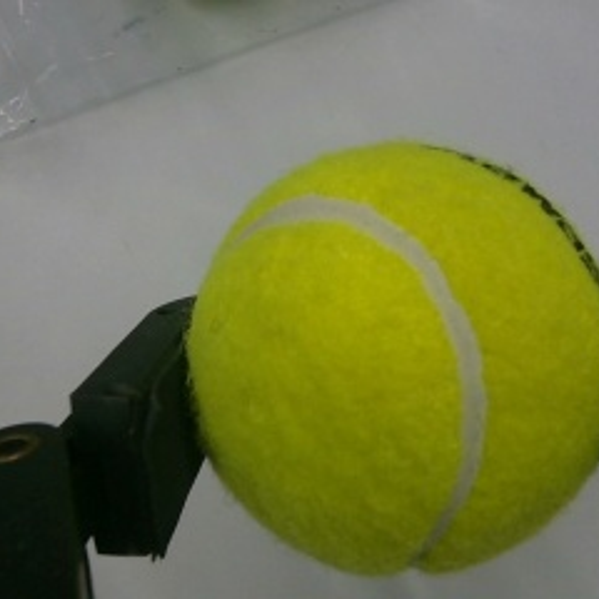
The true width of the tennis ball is 5.7 centimetres.
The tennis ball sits 6.2 centimetres from the camera.
